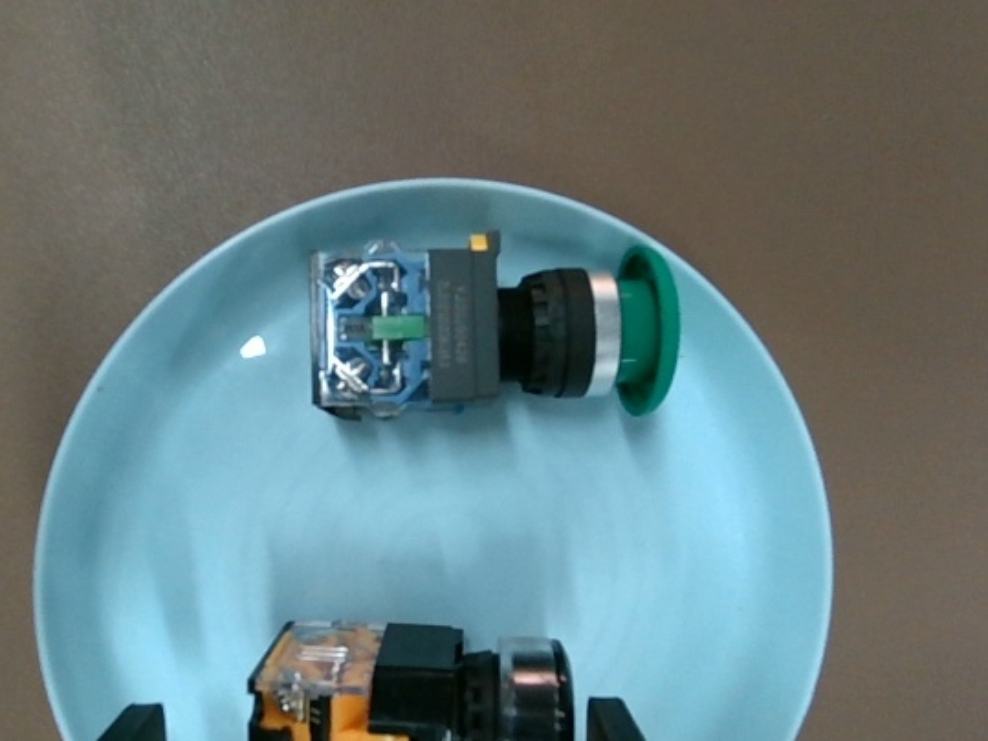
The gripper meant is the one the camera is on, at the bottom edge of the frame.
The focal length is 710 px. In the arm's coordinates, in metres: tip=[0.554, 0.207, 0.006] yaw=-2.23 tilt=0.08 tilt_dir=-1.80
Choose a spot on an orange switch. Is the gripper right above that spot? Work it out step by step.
Orange switch: pixel (411, 714)
Going straight down, the gripper lands at: (381, 715)
Gap right in the image ≈ 0.007 m
Gap up in the image ≈ 0.008 m
Image right, in the arm's axes = (cos(yaw), sin(yaw)) = (cos(-2.23), sin(-2.23)) = (-0.612, -0.790)
Image up, in the arm's axes = (-sin(yaw), cos(yaw)) = (0.790, -0.612)
Move = gap right * image right + gap up * image up = 0.007 * (-0.612, -0.790) + 0.008 * (0.790, -0.612) = (0.002, -0.010) m
New position = tip + move = (0.554, 0.207) + (0.002, -0.010) = (0.556, 0.197) m
Distance to move = sqrt(0.002^2 + (-0.010)^2) = 0.010 m
Lined up (within 0.02 m)? 0.010 < 0.02, so yes
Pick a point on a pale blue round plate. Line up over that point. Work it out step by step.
Pale blue round plate: pixel (164, 439)
Going straight down, the gripper lands at: (381, 715)
Gap right in the image ≈ -0.050 m
Gap up in the image ≈ 0.064 m
Image right, in the arm's axes = (cos(yaw), sin(yaw)) = (cos(-2.23), sin(-2.23)) = (-0.612, -0.790)
Image up, in the arm's axes = (-sin(yaw), cos(yaw)) = (0.790, -0.612)
Move = gap right * image right + gap up * image up = -0.050 * (-0.612, -0.790) + 0.064 * (0.790, -0.612) = (0.081, 0.000) m
New position = tip + move = (0.554, 0.207) + (0.081, 0.000) = (0.635, 0.207) m
Distance to move = sqrt(0.081^2 + 0.000^2) = 0.081 m
Lined up to begin with (within 0.02 m)? 0.081 >= 0.02, so no
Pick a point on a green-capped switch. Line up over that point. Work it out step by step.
Green-capped switch: pixel (475, 334)
Going straight down, the gripper lands at: (381, 715)
Gap right in the image ≈ 0.022 m
Gap up in the image ≈ 0.086 m
Image right, in the arm's axes = (cos(yaw), sin(yaw)) = (cos(-2.23), sin(-2.23)) = (-0.612, -0.790)
Image up, in the arm's axes = (-sin(yaw), cos(yaw)) = (0.790, -0.612)
Move = gap right * image right + gap up * image up = 0.022 * (-0.612, -0.790) + 0.086 * (0.790, -0.612) = (0.054, -0.070) m
New position = tip + move = (0.554, 0.207) + (0.054, -0.070) = (0.608, 0.137) m
Distance to move = sqrt(0.054^2 + (-0.070)^2) = 0.088 m
Lined up to begin with (within 0.02 m)? 0.088 >= 0.02, so no
